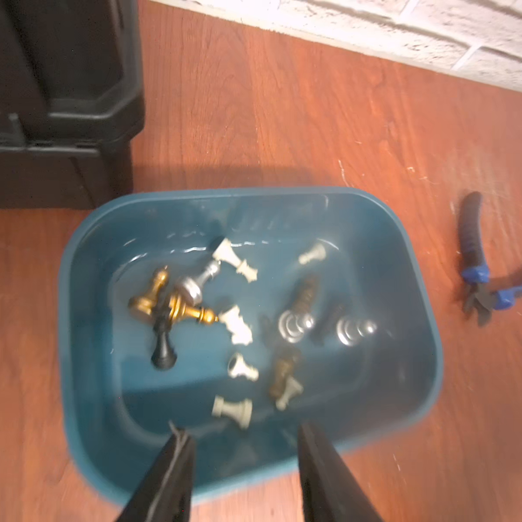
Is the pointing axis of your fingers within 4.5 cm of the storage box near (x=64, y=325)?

nope

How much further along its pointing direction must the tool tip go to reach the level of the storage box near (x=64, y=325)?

63 mm in the pointing direction.

